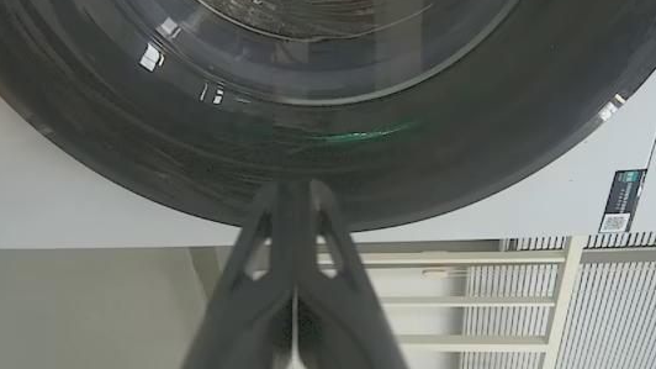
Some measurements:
What distance is the spot at pixel [268, 115] from the camera at? A rough figure will do. Reply in plain English.
Answer:
The distance from the camera to the spot at pixel [268, 115] is 47 centimetres.
If I'm looking through this camera, how far away is the spot at pixel [22, 154]? A rough figure will do. Reply in plain English.
Answer:
The spot at pixel [22, 154] has a depth from the camera of 47 centimetres.
How far is the spot at pixel [38, 205] from me, looking through this camera? A rough figure will do. Reply in plain English.
Answer:
The spot at pixel [38, 205] appears at a camera distance of 50 centimetres.
What's the distance from my viewpoint to the spot at pixel [414, 136]? A rough figure will do. Reply in plain English.
Answer:
The spot at pixel [414, 136] lies at roughly 46 centimetres from the camera.
Give the depth of the spot at pixel [437, 147] relative to the camera. A rough figure will do. Reply in plain English.
Answer:
The depth of the spot at pixel [437, 147] is 45 centimetres.
Measure how far the spot at pixel [437, 147] and the spot at pixel [533, 281] are from each other. A rough figure will do. Reply in plain English.
Answer:
The segment joining the spot at pixel [437, 147] and the spot at pixel [533, 281] has a length of 153 centimetres.
what depth is the spot at pixel [430, 291] at
A rough figure will do. Reply in plain English.
Answer:
The scene depth at the spot at pixel [430, 291] is 192 centimetres.
Tell me if the spot at pixel [533, 281] is beyond 90 centimetres from the camera.
Answer:
Yes.
